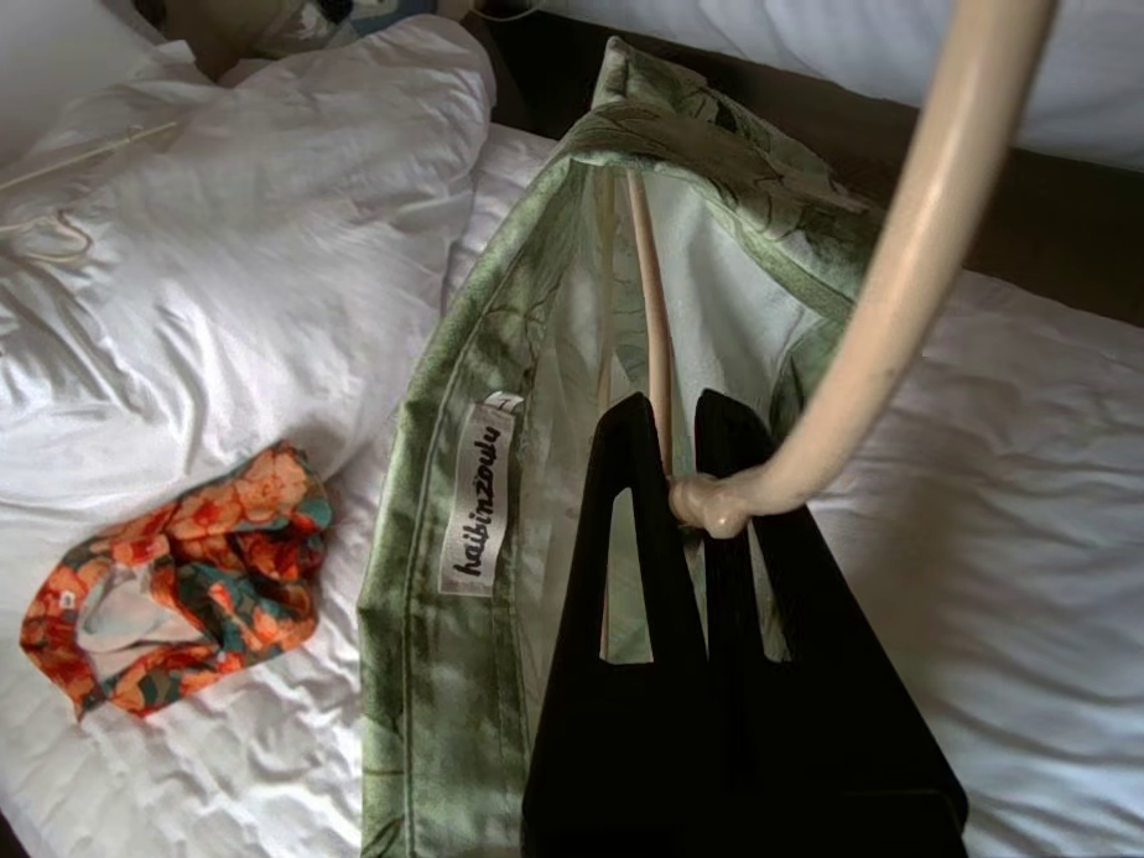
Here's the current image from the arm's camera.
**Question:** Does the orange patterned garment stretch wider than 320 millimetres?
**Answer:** no

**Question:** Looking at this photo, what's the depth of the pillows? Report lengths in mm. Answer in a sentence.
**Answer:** I'd estimate 906 millimetres.

